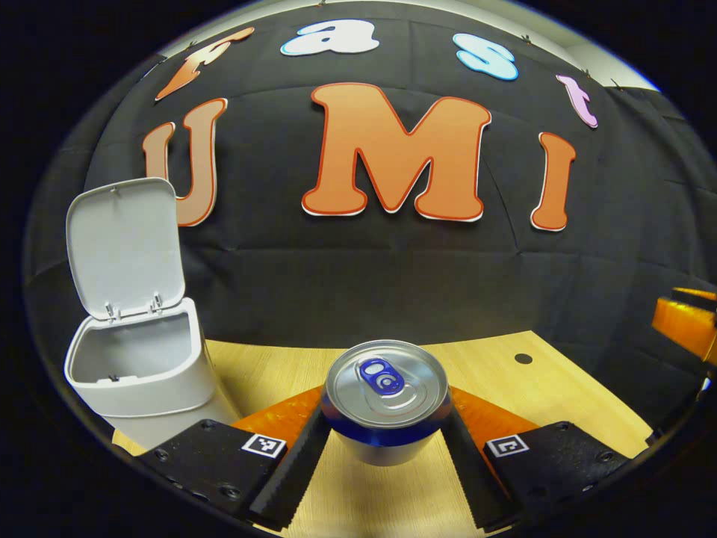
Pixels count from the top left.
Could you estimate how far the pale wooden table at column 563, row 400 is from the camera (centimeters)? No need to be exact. Looks like 32 centimeters.
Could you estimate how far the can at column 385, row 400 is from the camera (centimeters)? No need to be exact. Looks like 9 centimeters.
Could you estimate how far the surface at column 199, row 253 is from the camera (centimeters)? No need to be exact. Looks like 50 centimeters.
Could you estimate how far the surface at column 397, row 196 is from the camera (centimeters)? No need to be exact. Looks like 45 centimeters.
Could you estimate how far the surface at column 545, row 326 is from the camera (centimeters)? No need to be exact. Looks like 64 centimeters.
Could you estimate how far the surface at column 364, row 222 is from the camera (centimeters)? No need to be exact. Looks like 47 centimeters.
